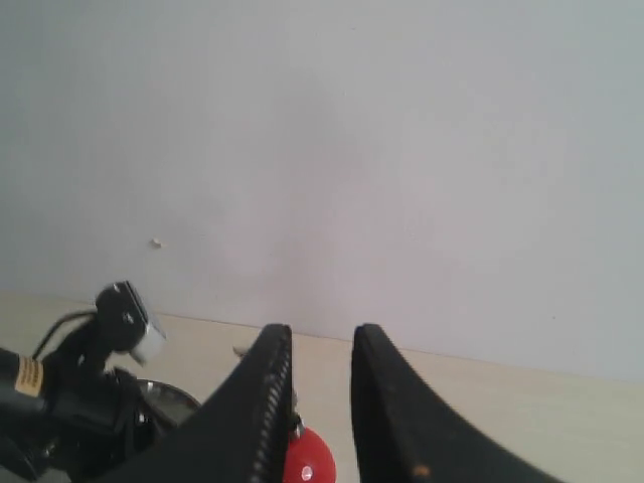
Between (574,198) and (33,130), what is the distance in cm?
75.1

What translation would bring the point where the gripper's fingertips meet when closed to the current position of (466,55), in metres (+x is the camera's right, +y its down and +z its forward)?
(0.156, -0.212, 0.418)

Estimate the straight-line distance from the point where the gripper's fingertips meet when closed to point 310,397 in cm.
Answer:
52.7

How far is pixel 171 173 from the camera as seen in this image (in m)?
0.710

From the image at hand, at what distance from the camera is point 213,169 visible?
0.686 metres

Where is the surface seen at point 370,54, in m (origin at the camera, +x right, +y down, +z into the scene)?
(0.058, -0.190, 0.567)

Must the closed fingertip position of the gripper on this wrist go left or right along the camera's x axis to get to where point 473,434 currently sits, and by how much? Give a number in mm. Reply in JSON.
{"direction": "right", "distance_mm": 21}

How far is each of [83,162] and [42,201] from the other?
11.9cm

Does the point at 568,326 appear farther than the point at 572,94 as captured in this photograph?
Yes

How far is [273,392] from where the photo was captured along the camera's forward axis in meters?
0.085

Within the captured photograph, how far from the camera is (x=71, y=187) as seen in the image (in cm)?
77.5

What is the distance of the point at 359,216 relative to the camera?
25.36 inches

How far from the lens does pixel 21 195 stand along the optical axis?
0.813 metres

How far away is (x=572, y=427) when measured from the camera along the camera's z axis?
1.827ft

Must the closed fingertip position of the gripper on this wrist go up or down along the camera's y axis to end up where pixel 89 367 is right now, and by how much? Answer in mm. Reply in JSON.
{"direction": "down", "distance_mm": 75}

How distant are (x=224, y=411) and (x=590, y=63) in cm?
55.0

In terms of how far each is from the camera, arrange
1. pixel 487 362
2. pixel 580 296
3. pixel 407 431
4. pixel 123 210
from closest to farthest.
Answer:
1. pixel 407 431
2. pixel 580 296
3. pixel 487 362
4. pixel 123 210

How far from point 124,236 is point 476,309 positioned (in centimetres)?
53.4

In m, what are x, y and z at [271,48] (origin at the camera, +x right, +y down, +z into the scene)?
(-0.059, -0.208, 0.600)

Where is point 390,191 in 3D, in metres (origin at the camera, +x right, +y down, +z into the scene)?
(0.088, -0.037, 0.619)

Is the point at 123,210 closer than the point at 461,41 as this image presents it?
No

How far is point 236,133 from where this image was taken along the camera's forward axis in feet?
2.145

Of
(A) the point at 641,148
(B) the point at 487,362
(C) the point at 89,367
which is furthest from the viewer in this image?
(B) the point at 487,362

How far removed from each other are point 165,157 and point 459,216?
0.409 meters

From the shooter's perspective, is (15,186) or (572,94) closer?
(572,94)

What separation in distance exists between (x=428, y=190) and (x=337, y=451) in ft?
1.028

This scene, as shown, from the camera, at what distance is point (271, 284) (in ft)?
2.386
